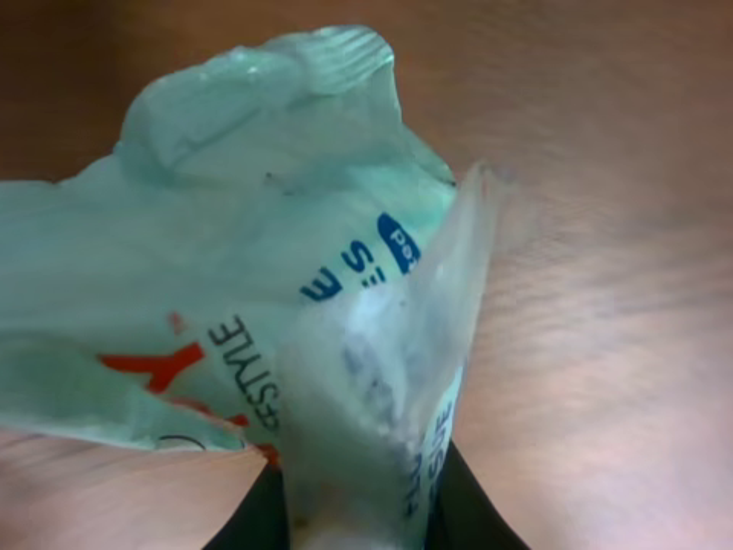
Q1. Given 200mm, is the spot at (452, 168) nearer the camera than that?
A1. Yep

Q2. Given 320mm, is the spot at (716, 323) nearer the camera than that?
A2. Yep

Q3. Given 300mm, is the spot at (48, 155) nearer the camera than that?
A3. Yep

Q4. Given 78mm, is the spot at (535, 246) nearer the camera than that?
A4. Nope

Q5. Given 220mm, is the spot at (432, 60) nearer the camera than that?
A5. Yep

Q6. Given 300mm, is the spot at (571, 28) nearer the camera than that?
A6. Yep

